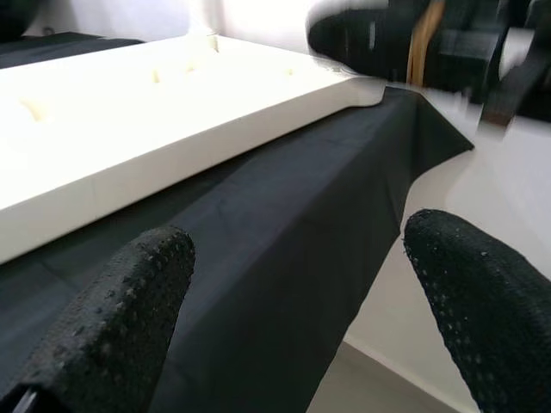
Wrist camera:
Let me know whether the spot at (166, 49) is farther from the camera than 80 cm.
No
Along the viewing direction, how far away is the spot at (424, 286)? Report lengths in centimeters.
9.1 cm
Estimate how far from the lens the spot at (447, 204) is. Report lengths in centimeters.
52.7 cm
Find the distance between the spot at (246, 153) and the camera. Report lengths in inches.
12.3 in
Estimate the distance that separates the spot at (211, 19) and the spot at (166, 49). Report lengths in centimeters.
12.9 cm
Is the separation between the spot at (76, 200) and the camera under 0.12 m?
No
